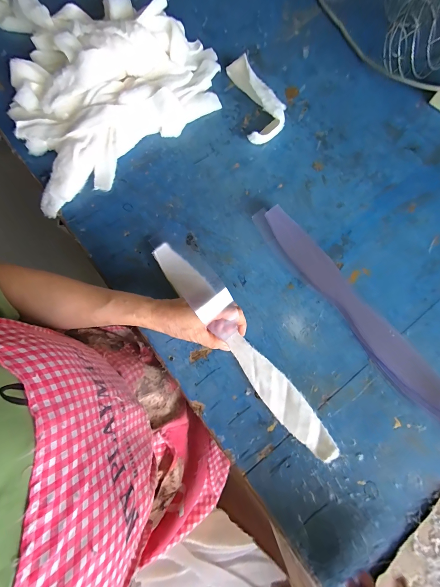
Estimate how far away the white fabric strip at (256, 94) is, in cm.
46.8
